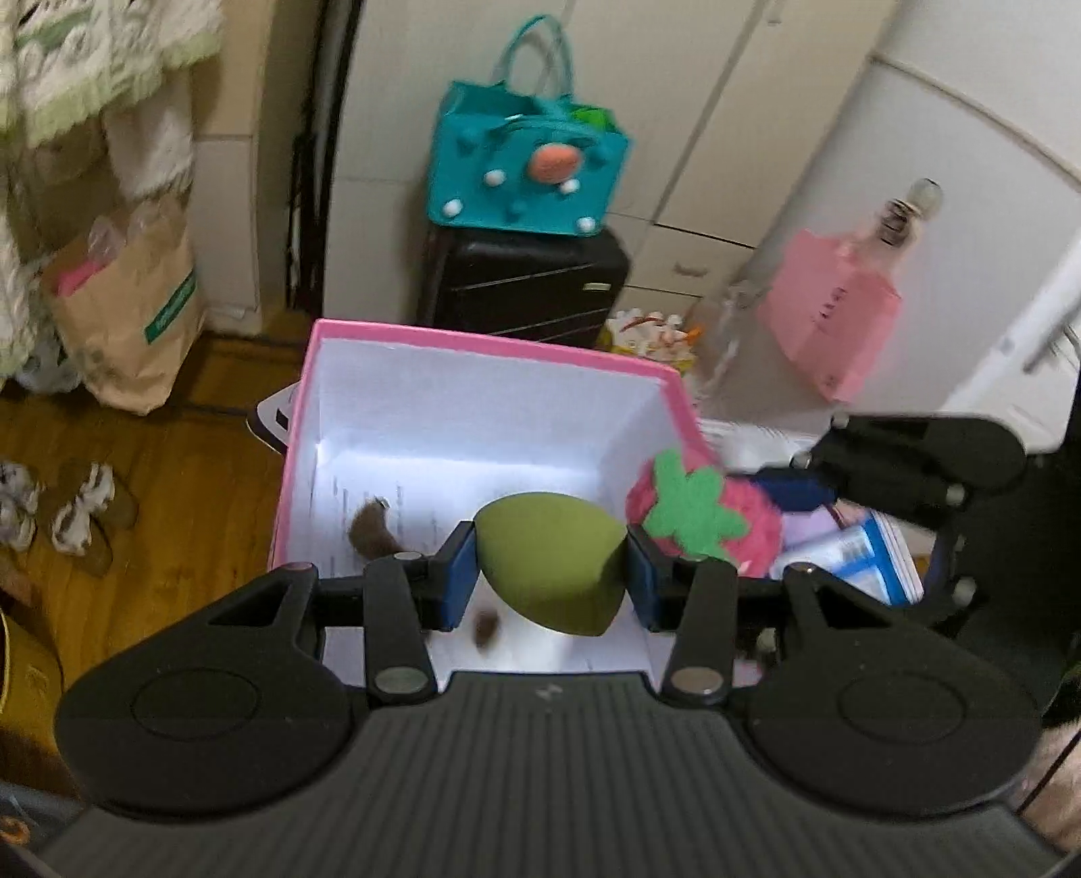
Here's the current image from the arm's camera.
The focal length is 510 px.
from the camera's view, the teal felt bag at [515, 163] is, relative to the brown paper bag at [129, 327], on the right.
The horizontal direction the brown paper bag at [129, 327] must move in the image to reach the black suitcase at [538, 288] is right.
the teal felt bag at [515, 163] is the destination; in depth from the camera, the green egg-shaped plush goes farther
the green egg-shaped plush is the destination; in depth from the camera, the brown paper bag at [129, 327] goes closer
the depth move for the black suitcase at [538, 288] to reach the green egg-shaped plush, relative to the camera, is closer
